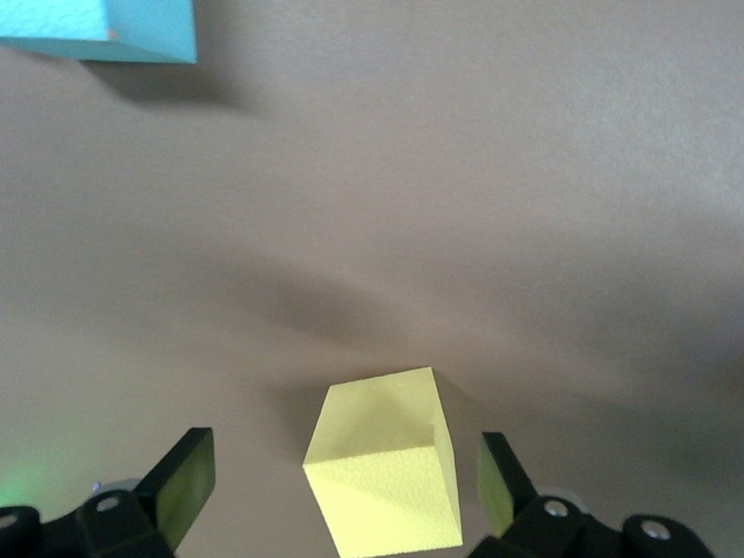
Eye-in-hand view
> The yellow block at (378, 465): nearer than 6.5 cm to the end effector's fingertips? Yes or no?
Yes
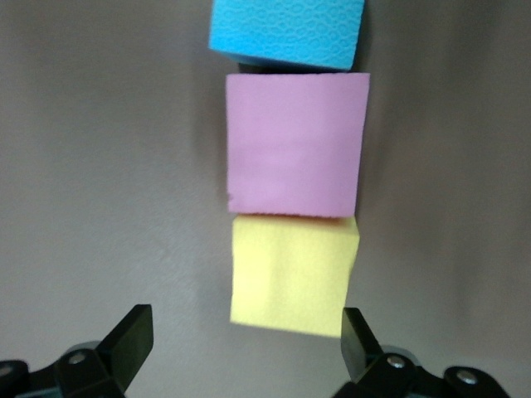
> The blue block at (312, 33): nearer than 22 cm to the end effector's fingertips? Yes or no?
Yes
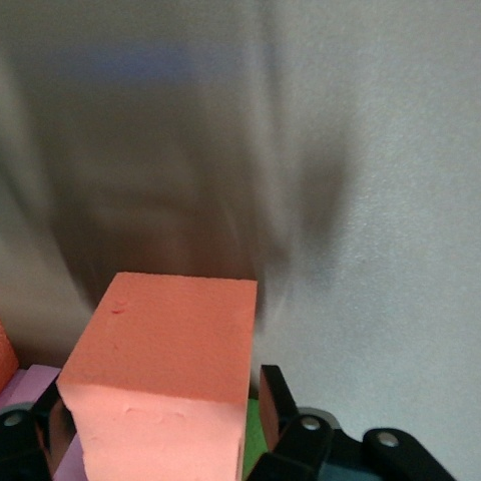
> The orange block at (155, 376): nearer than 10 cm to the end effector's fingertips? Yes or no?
Yes
